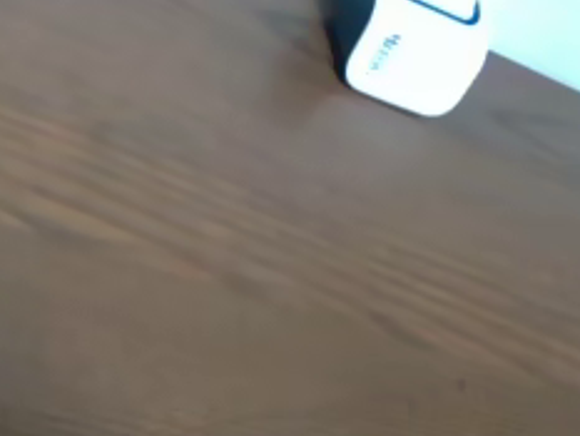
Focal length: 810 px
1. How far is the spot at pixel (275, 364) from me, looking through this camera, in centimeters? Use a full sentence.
From where the picture was taken, the spot at pixel (275, 364) is about 33.9 cm away.
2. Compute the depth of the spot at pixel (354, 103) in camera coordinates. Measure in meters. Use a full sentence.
From the viewpoint of this photo, the spot at pixel (354, 103) is 0.514 m away.
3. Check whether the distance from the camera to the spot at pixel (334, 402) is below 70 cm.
yes
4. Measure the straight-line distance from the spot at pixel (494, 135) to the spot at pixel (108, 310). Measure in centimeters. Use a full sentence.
The spot at pixel (108, 310) lies at a distance from the spot at pixel (494, 135) of about 35.7 cm.
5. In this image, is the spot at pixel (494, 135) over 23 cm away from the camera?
yes
